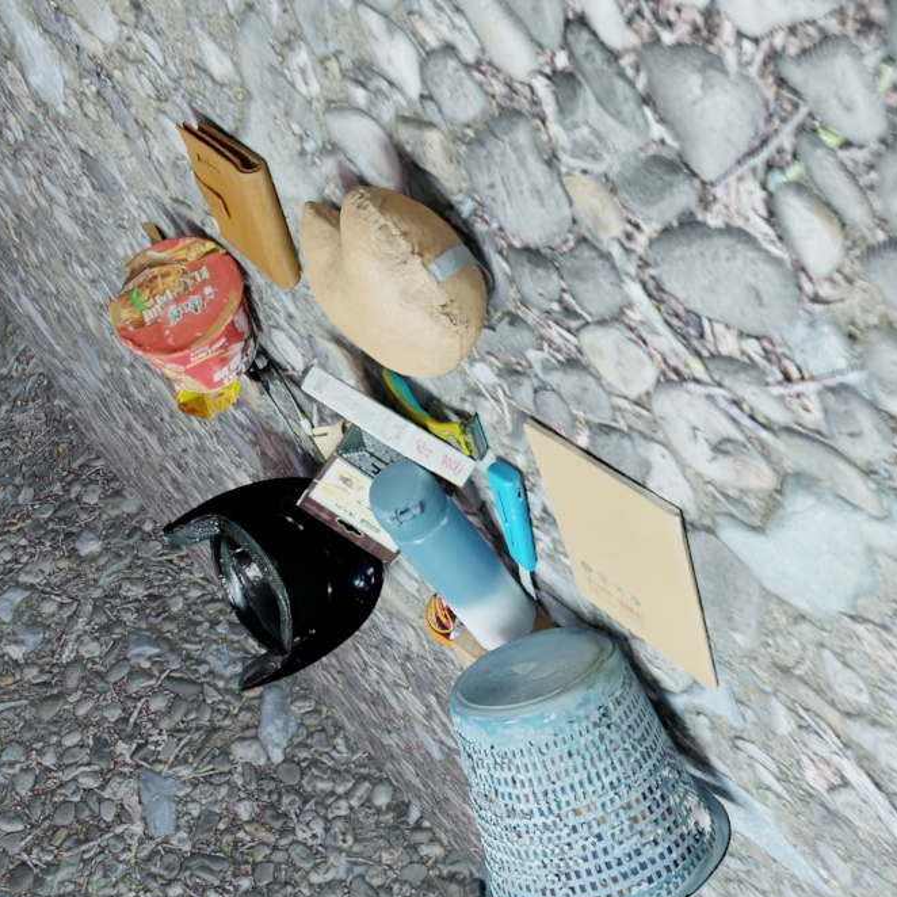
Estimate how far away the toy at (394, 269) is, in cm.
85.2
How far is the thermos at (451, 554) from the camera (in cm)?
109.5
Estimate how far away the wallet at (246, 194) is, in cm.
105.0
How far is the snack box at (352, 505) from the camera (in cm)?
117.0
